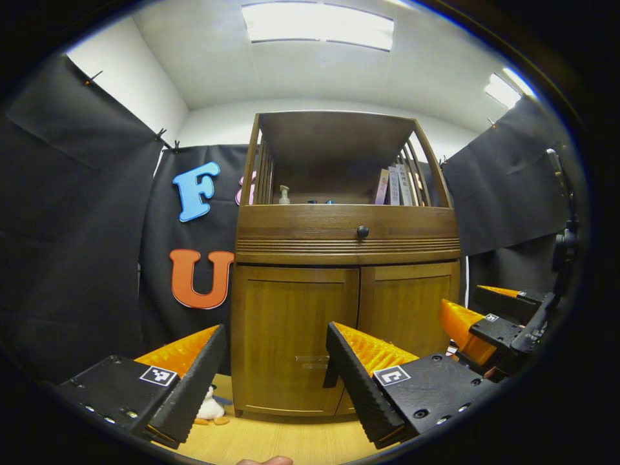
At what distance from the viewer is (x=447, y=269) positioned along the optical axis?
0.390 meters

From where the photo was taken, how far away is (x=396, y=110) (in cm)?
165.5

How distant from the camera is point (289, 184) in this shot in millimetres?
877

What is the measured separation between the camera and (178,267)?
2.283ft

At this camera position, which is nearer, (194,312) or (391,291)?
(391,291)

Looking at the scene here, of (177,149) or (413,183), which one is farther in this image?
(177,149)

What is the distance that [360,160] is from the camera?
808 millimetres

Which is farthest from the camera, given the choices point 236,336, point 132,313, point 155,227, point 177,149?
point 177,149

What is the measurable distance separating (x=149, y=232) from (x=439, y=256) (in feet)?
3.297

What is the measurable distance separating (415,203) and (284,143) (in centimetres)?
53.4

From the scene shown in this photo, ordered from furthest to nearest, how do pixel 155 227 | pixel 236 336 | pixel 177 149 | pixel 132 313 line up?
1. pixel 177 149
2. pixel 155 227
3. pixel 132 313
4. pixel 236 336

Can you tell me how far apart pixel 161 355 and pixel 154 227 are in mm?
855

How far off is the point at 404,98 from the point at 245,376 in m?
2.525

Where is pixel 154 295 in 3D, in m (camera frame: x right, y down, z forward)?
(-0.623, 0.296, 0.630)

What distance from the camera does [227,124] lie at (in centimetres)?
137.2

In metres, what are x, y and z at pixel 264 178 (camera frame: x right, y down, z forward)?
(-0.153, -0.212, 0.675)

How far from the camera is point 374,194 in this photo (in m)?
0.782

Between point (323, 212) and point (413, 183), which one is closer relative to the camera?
point (323, 212)

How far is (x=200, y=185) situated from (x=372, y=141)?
77.8cm

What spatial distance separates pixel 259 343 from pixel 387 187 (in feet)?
2.227

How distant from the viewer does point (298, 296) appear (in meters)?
0.380

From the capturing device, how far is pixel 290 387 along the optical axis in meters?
0.343

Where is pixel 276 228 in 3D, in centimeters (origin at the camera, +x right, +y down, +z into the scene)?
(-6.9, -1.0, 41.6)
